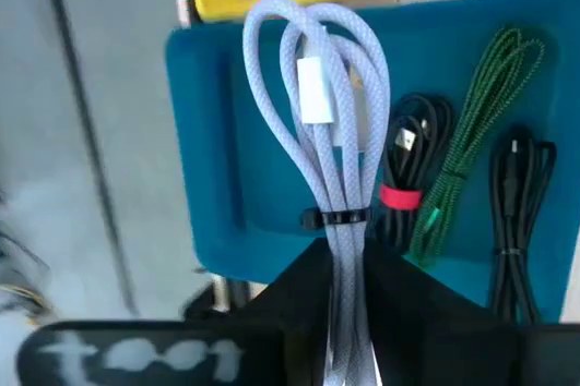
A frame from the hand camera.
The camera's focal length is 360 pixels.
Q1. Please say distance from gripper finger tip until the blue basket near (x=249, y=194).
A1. 24.7 cm

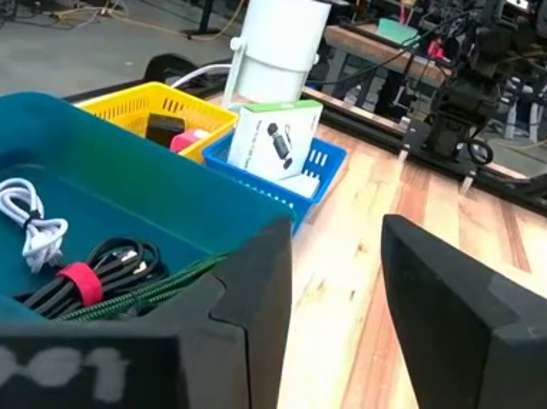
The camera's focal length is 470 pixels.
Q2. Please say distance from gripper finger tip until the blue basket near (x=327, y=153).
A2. 43.3 cm

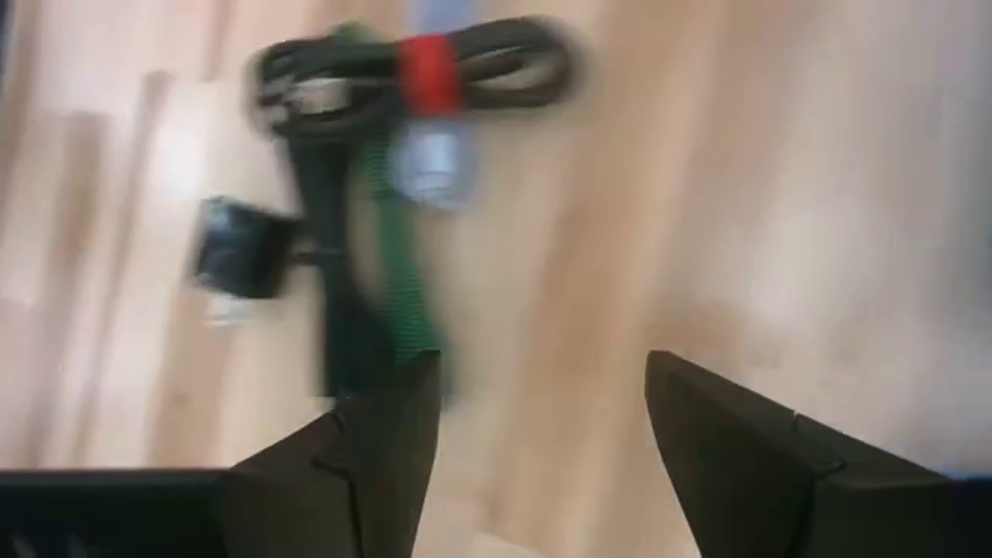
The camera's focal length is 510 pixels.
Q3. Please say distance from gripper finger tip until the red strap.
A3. 12.7 cm

